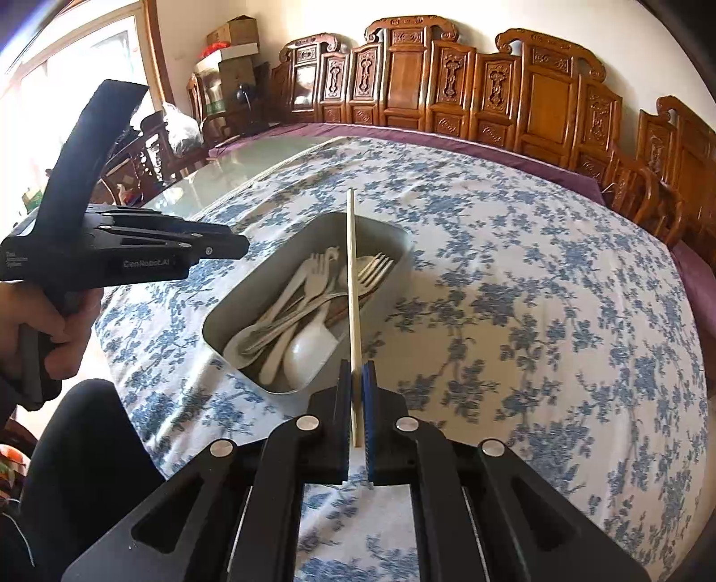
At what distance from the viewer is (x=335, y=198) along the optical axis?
0.45 metres

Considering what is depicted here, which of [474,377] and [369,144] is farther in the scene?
[369,144]

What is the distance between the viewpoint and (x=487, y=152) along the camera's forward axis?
2.994 ft

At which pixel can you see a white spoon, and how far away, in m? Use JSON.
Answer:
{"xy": [309, 344], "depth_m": 0.230}

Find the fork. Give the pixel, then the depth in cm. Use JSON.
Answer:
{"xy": [374, 273], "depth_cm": 29.1}

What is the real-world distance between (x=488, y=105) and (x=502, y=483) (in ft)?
4.52

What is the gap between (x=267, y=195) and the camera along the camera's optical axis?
49.8 centimetres

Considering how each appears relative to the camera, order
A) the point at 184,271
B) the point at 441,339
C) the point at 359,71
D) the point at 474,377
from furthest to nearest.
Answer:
the point at 359,71
the point at 441,339
the point at 474,377
the point at 184,271

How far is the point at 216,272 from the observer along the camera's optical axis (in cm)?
35.1

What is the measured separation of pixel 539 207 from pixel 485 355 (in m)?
0.36

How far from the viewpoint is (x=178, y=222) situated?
0.17 metres

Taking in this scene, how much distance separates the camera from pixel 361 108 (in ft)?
4.14

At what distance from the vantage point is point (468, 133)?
3.378 ft

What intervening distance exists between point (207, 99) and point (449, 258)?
2.08m

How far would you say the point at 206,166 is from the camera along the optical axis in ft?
2.46

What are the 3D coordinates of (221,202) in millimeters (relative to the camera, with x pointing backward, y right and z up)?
(-508, -286, 212)

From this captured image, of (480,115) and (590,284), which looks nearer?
(590,284)

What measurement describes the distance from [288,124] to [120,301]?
5.611 ft

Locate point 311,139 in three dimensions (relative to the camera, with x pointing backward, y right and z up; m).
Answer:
(-0.756, -0.142, 0.513)
